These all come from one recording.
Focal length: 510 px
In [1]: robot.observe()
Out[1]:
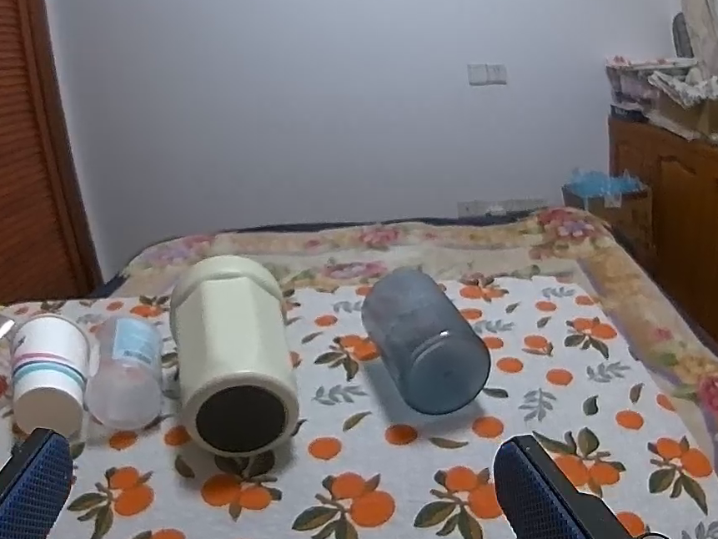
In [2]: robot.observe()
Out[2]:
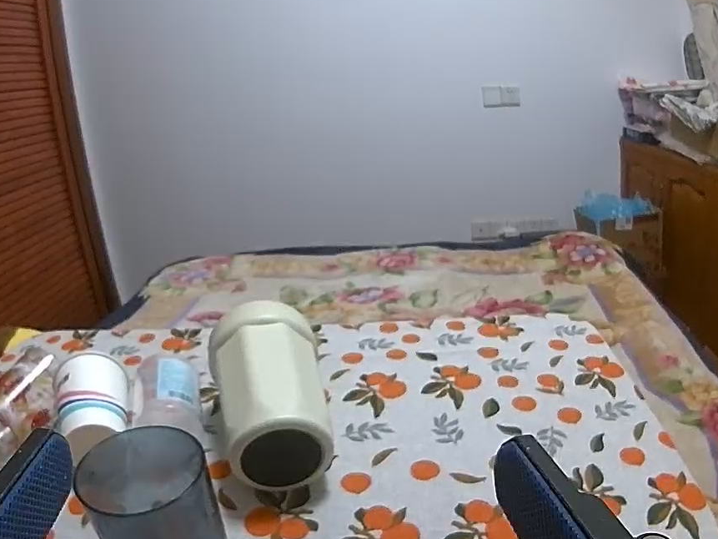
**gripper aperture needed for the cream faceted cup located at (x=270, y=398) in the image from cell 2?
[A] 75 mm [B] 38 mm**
[A]

